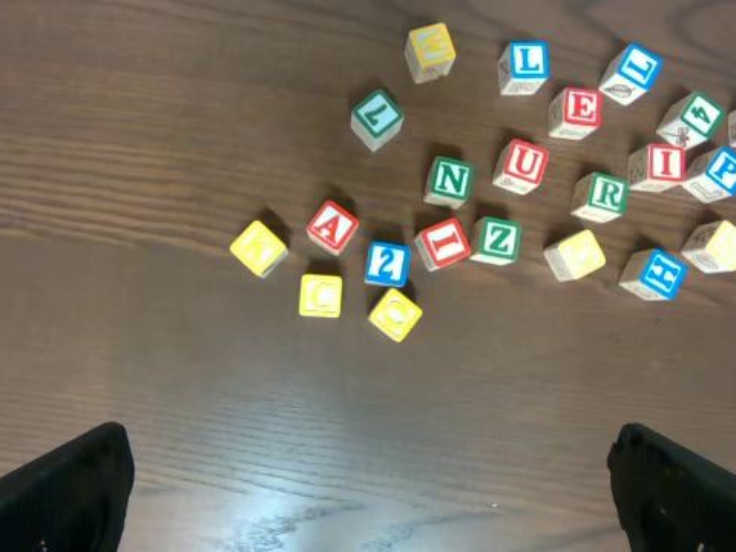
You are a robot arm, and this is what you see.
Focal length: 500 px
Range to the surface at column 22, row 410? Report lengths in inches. Depth: 14.7 inches.
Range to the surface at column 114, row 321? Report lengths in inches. Depth: 15.1 inches.
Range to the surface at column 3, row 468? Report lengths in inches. Depth: 14.6 inches.
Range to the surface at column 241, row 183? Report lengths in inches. Depth: 15.7 inches.
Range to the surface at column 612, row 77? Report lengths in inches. Depth: 15.8 inches.
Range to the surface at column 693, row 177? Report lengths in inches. Depth: 15.9 inches.
